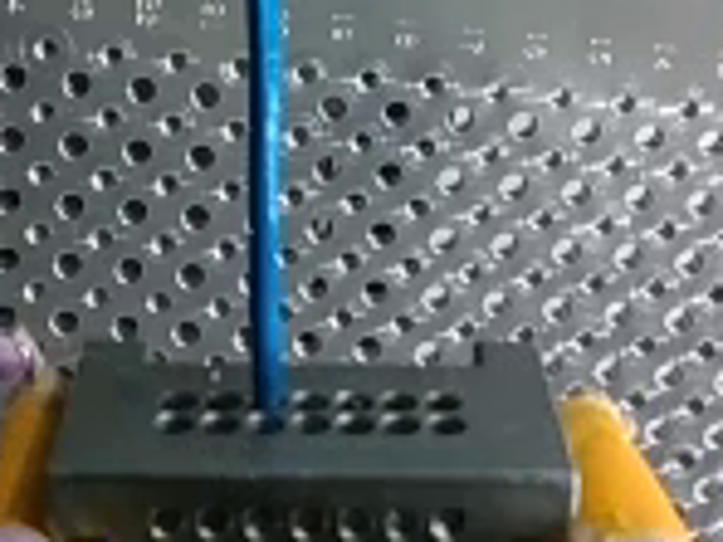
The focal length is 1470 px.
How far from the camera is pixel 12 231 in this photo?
1.520 feet

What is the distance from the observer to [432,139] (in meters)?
0.460

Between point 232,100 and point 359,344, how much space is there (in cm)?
9.3

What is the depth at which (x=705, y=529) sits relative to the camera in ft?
1.684

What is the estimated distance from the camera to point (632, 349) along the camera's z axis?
0.488 m

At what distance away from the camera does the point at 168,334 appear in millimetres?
479

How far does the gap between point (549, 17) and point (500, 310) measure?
9.7 centimetres

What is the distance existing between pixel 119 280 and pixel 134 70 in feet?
0.228

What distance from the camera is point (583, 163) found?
1.526 feet

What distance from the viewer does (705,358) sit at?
0.491m

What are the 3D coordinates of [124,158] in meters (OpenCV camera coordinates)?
(-0.074, -0.035, 0.457)

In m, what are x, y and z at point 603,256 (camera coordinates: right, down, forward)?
(0.078, -0.005, 0.476)

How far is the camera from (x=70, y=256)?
18.50 inches

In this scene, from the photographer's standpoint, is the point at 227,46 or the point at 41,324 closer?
the point at 227,46

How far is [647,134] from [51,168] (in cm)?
18.8

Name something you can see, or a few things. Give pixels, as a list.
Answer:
- cable (266, 85)

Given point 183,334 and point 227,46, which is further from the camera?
point 183,334
